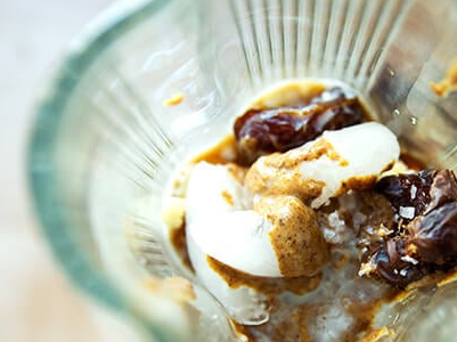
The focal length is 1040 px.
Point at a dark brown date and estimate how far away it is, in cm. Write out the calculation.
Position in the image: (295, 123)
Opposite edges: (237, 140), (360, 104)
Apparent size = √((360 - 237)² + (140 - 104)²) = 128 px
Actual size ≈ 3.8 cm
Distance = focal length × actual size / apparent size = 1040 × 3.8 / 128 = 30.9 cm
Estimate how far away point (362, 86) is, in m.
0.32
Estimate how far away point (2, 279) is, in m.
0.39
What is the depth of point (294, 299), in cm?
29.7
